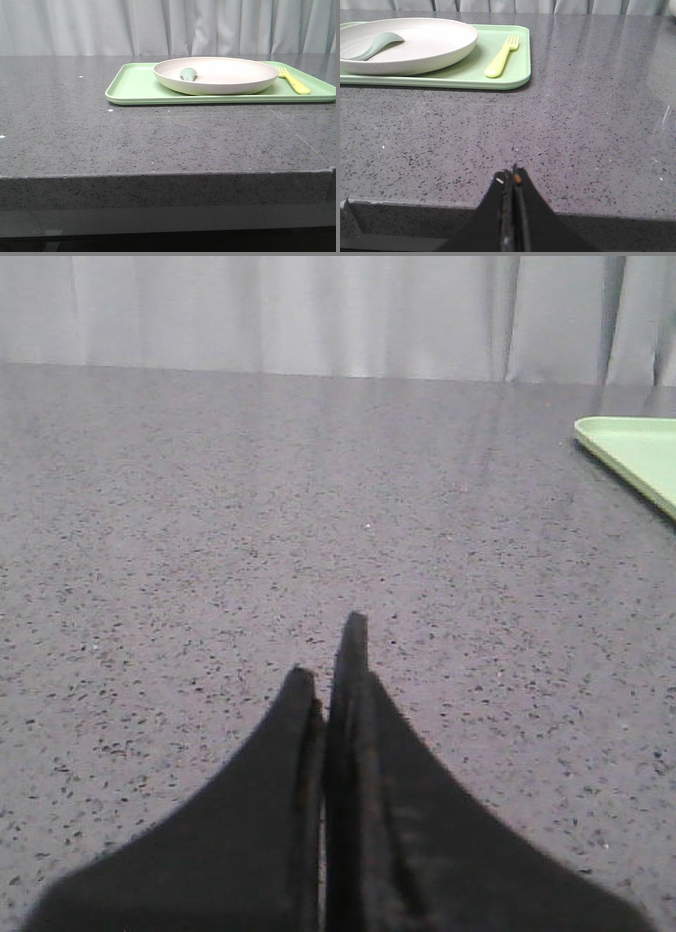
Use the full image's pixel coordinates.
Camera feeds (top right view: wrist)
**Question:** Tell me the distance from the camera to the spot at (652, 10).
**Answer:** 26.6 in.

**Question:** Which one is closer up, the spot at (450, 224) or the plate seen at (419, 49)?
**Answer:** The spot at (450, 224).

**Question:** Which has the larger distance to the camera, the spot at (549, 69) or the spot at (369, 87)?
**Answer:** The spot at (549, 69).

